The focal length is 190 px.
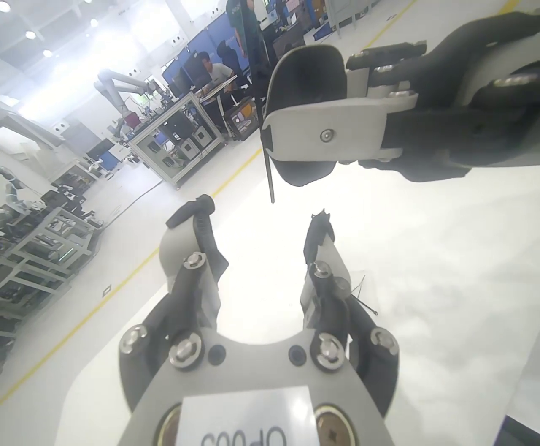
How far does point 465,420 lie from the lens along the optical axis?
0.182m

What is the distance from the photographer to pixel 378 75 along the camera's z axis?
7.3 cm

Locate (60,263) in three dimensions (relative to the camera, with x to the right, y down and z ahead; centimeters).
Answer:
(-322.0, 67.8, 304.1)

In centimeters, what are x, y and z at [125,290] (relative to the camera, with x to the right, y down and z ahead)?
(-145.8, 74.4, 204.3)

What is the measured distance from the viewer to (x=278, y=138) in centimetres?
8.7

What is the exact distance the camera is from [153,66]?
4444 mm

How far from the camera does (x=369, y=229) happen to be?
13.76 inches

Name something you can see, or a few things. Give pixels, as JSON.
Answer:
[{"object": "thin dark strand", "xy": [363, 305]}]

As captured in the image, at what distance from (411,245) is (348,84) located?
1.008 feet

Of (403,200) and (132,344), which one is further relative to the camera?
(403,200)

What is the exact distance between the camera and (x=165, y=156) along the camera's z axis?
3.046 meters

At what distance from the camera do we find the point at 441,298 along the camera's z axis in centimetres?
24.4

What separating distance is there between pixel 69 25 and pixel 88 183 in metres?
3.470

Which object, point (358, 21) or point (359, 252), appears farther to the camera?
point (358, 21)

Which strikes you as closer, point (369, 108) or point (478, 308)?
point (369, 108)

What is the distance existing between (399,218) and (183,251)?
373mm

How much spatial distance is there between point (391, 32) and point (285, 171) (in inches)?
160.77

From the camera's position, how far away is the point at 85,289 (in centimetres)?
253.6
